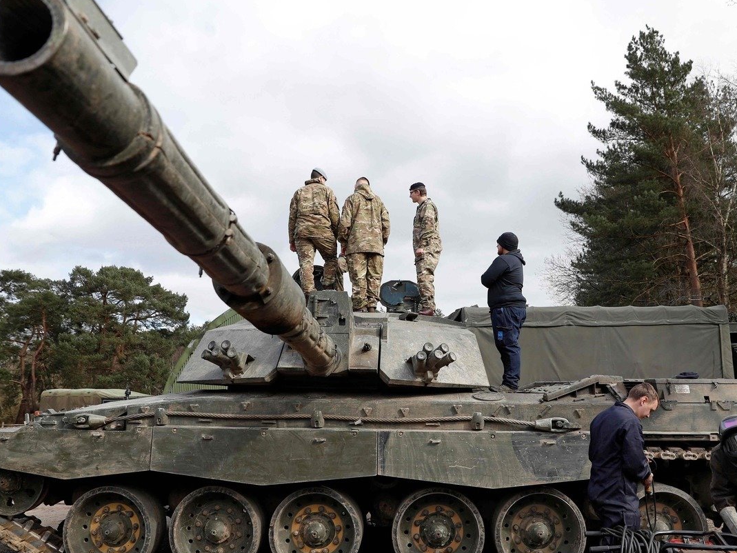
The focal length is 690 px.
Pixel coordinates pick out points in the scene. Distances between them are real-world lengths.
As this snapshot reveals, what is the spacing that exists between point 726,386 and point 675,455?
1.08 meters

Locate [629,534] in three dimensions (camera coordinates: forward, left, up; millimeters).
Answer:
(4557, -1770, -1754)

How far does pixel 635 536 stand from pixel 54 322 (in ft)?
126

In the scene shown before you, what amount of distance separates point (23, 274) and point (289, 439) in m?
39.3

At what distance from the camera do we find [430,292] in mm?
9858

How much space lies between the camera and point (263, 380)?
7.63 metres

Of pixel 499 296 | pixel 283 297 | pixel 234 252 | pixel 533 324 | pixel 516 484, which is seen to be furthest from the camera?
pixel 533 324

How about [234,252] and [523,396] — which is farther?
[523,396]

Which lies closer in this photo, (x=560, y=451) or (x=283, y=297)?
(x=283, y=297)

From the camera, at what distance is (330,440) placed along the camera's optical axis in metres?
7.20

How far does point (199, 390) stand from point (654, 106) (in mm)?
22122

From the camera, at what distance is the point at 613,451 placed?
5.29 m

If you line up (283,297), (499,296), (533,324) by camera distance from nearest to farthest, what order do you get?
(283,297) → (499,296) → (533,324)

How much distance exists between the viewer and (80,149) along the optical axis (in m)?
3.08

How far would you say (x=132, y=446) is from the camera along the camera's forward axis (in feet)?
24.2

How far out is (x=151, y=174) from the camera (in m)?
3.37

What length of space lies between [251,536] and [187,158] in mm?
5030

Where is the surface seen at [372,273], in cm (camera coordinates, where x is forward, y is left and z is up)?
(977, -6, 4)

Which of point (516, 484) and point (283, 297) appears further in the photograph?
point (516, 484)

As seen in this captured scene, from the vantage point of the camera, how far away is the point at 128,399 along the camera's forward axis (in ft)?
30.4

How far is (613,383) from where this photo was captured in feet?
25.3

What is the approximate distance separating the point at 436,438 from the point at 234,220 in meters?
3.88

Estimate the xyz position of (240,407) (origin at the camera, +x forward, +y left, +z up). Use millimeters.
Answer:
(7615, 1411, -1451)
